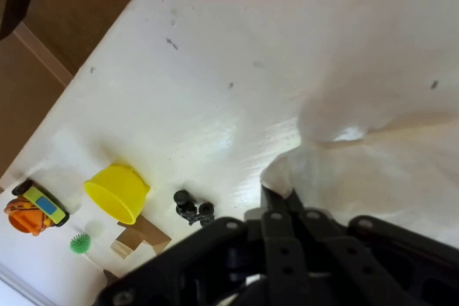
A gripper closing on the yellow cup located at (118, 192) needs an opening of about 53mm.
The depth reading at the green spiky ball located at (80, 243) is 634mm.
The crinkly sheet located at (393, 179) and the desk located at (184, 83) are 124mm apart.
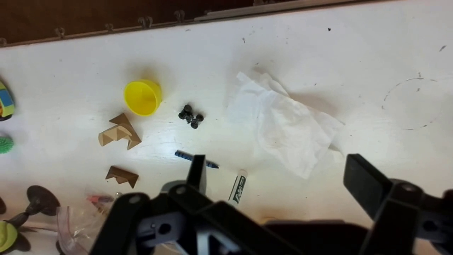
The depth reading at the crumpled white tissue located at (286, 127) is 421mm.
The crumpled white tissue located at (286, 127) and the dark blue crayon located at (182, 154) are 203mm apart.
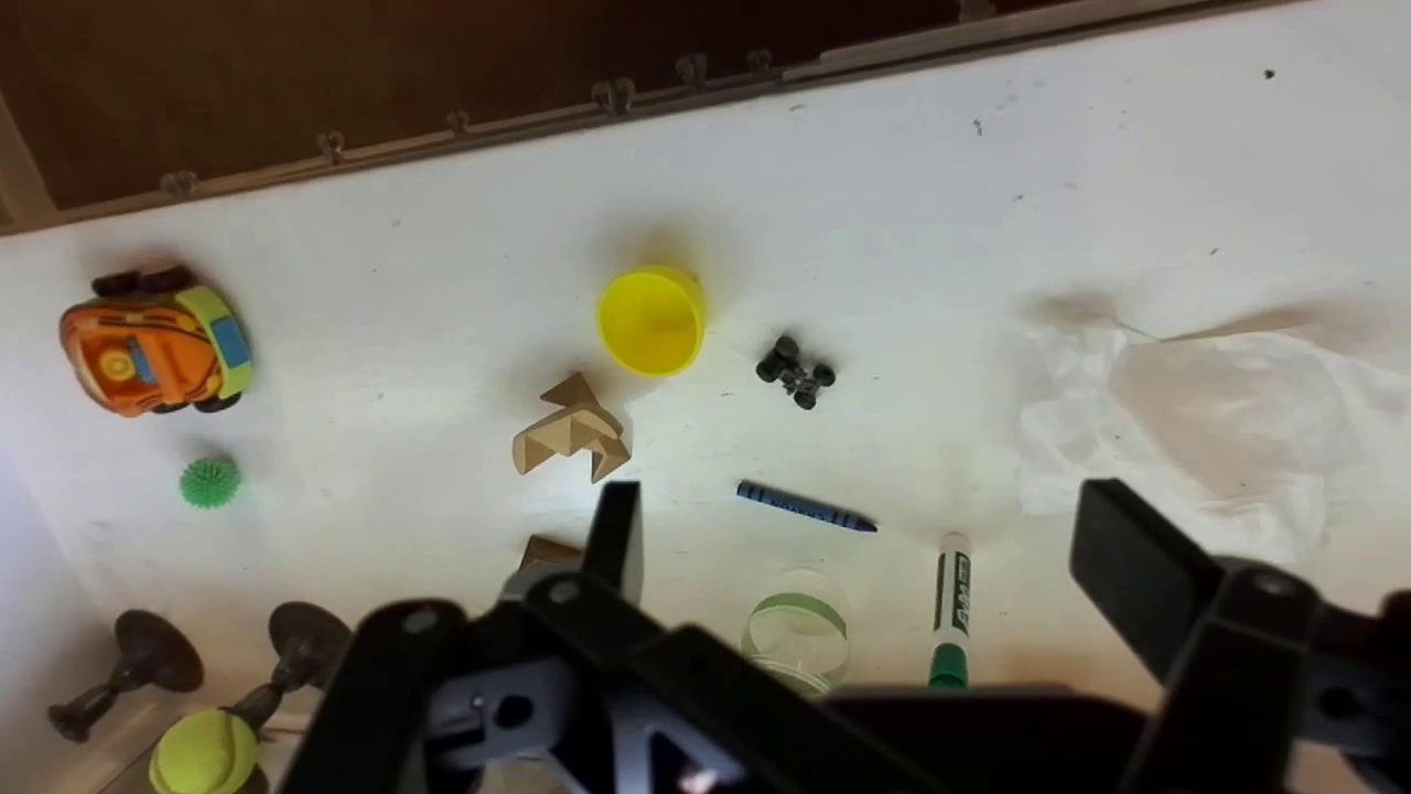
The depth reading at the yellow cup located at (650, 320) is 437mm.
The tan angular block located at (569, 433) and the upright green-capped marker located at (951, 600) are 228mm apart.
